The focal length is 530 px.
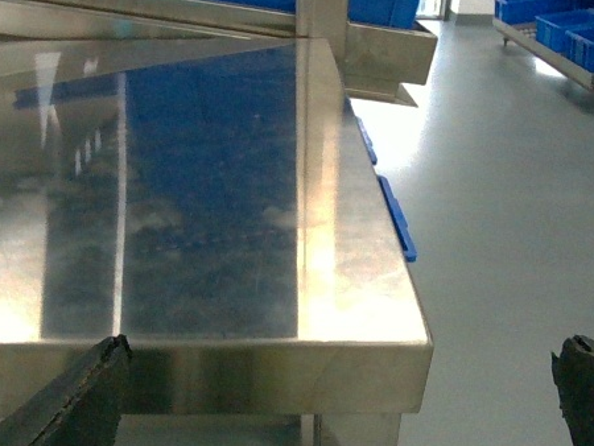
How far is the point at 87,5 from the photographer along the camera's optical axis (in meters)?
0.650

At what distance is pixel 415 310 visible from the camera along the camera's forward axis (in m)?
0.219

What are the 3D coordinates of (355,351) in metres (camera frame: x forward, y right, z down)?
(0.210, 0.023, 0.052)

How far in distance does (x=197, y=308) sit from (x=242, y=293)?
0.020 meters

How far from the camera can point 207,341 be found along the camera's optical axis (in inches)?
8.14

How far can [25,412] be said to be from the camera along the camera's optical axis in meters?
0.077

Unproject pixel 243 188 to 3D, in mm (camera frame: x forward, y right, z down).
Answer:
(321, -33, -21)

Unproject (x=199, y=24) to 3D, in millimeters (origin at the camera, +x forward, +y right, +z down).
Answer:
(661, -122, -249)

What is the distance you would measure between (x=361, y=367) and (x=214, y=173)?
7.21 inches

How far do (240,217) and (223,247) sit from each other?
33 mm

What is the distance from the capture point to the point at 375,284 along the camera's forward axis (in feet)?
0.748

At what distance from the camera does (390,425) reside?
0.973 ft

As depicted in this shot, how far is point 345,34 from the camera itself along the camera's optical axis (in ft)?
2.224

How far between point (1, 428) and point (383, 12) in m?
0.766

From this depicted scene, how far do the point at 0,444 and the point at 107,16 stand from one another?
2.206 ft

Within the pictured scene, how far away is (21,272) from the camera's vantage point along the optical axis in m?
0.240

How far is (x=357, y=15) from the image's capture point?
748mm

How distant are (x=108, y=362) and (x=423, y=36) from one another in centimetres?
73.9
